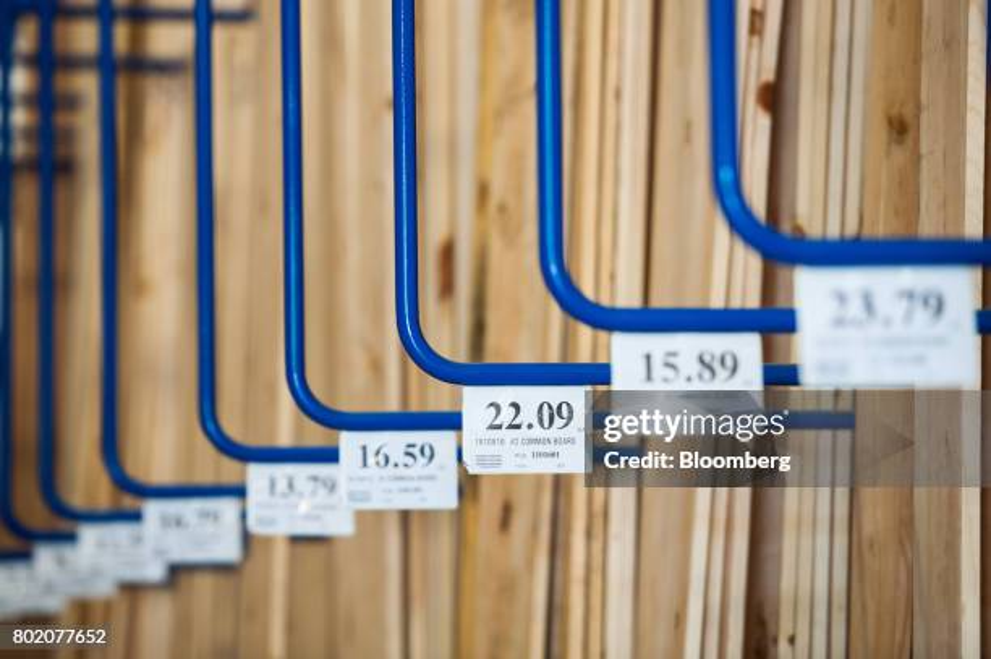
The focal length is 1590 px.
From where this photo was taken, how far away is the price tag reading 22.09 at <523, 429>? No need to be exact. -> 108 centimeters
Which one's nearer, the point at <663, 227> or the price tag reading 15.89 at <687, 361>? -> the price tag reading 15.89 at <687, 361>
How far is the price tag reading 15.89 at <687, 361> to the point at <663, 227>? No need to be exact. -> 36 centimeters
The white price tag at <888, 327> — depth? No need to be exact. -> 94 centimeters
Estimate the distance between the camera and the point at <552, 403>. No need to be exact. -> 108 centimeters
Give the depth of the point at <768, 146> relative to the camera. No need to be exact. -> 129 centimeters
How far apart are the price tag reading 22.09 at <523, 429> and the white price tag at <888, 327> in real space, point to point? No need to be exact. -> 26 centimeters
